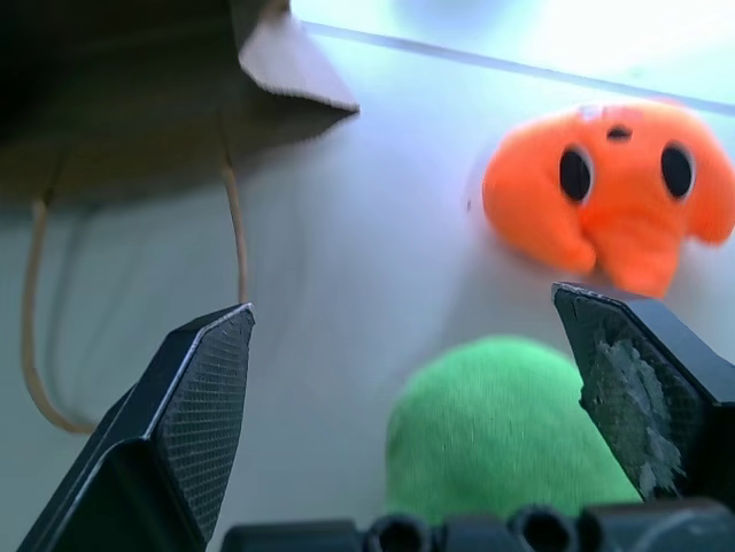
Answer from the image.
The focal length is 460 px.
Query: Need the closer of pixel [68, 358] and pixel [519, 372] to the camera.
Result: pixel [519, 372]
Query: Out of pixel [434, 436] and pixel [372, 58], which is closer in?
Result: pixel [434, 436]
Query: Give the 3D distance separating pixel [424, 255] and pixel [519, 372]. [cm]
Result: 8.1
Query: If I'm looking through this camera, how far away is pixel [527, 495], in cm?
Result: 10.1
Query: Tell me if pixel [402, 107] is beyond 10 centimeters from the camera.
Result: Yes.
